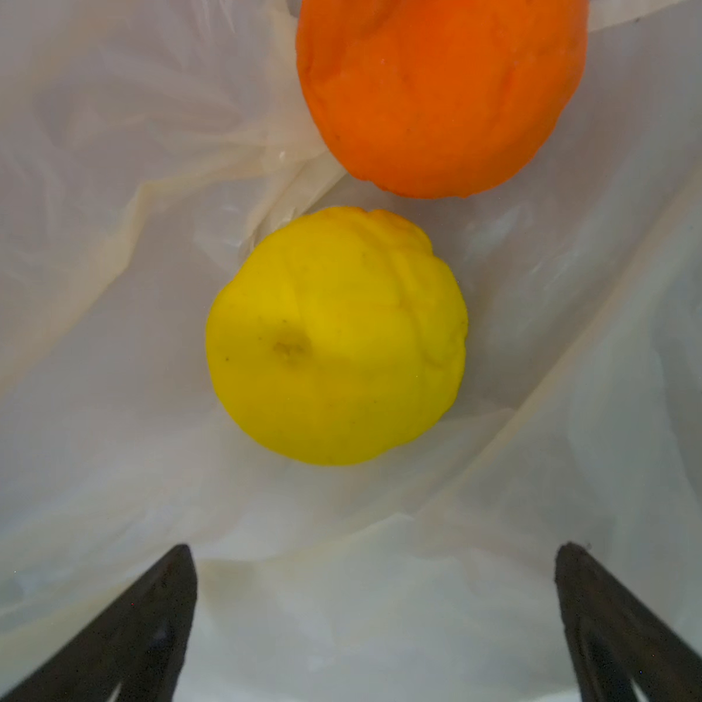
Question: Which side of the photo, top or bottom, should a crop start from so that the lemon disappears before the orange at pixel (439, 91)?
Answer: bottom

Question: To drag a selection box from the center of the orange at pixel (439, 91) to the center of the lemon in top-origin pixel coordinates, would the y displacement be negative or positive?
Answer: positive

